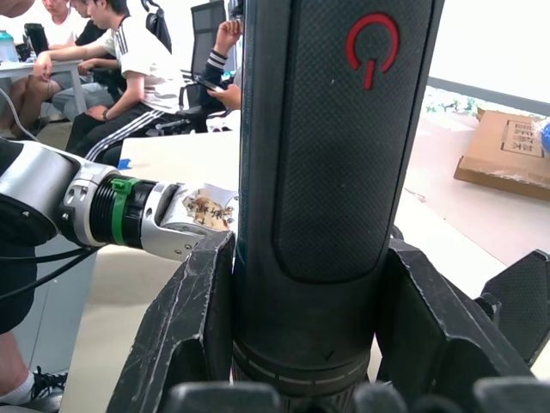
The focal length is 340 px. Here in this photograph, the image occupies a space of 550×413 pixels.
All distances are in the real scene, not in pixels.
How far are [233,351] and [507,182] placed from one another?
500 mm

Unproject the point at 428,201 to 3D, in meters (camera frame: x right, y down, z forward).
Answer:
(0.195, 0.002, 0.441)

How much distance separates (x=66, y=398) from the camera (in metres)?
0.204

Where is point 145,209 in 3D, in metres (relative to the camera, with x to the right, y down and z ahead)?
(-0.096, 0.007, 0.240)

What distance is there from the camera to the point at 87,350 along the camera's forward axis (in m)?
0.236

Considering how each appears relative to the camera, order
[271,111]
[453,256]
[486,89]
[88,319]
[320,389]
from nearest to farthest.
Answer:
[271,111] → [320,389] → [88,319] → [453,256] → [486,89]

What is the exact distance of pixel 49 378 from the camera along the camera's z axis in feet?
2.823

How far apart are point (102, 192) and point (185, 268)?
206 millimetres

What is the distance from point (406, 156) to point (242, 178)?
0.032m

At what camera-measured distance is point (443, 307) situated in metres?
0.061

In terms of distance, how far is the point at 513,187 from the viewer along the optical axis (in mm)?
460

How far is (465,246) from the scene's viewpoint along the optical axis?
35.6 centimetres

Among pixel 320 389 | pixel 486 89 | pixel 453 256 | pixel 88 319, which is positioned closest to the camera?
pixel 320 389

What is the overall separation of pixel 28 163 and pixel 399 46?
27.3cm

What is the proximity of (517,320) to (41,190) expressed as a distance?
11.42 inches

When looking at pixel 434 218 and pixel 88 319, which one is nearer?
pixel 88 319

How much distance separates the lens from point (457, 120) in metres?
0.813

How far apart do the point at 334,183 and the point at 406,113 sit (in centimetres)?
1.8

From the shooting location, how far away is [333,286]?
70mm

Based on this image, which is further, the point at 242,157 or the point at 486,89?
the point at 486,89

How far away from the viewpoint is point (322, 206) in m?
0.063

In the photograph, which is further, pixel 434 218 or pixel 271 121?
pixel 434 218

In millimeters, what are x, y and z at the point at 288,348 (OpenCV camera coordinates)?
(2, 34, 76)
